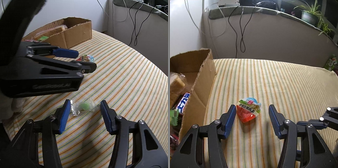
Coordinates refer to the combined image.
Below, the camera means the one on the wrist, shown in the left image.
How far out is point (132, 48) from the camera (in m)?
0.192

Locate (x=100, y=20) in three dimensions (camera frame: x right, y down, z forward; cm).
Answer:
(11.5, -45.4, 43.3)

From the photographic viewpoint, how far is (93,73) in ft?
0.518

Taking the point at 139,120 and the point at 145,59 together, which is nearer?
the point at 139,120

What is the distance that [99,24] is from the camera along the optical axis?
45.3 centimetres

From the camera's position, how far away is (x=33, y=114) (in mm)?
120

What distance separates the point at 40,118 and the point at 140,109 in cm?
17.8

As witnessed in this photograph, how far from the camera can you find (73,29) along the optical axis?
165 mm

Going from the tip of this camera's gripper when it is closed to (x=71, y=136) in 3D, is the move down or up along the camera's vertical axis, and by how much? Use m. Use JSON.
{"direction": "down", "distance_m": 0.048}

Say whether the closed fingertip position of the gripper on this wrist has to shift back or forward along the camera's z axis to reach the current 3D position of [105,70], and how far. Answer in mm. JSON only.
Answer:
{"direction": "forward", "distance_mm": 29}

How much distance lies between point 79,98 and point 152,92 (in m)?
0.150

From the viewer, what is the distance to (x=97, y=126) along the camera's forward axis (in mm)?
108

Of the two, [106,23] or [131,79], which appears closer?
[131,79]

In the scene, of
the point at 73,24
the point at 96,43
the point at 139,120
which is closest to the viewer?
the point at 139,120

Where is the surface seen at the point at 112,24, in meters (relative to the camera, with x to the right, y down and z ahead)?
(0.217, -0.460, 0.455)

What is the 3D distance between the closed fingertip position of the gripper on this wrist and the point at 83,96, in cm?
1.3

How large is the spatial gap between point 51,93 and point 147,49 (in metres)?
0.570

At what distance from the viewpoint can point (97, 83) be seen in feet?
0.478

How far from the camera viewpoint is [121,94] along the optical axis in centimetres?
12.9

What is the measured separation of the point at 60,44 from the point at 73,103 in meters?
0.147

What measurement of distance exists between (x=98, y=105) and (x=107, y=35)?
9.63 inches

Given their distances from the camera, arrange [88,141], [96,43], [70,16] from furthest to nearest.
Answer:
[70,16] → [96,43] → [88,141]

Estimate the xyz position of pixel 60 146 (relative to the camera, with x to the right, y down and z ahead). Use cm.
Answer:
(-3.6, 9.9, 9.2)

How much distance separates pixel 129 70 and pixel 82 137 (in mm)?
159

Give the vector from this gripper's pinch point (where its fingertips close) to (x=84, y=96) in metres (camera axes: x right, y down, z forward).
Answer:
(-0.002, -0.011, 0.006)

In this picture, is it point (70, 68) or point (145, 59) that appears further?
point (145, 59)

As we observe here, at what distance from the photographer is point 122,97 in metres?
0.126
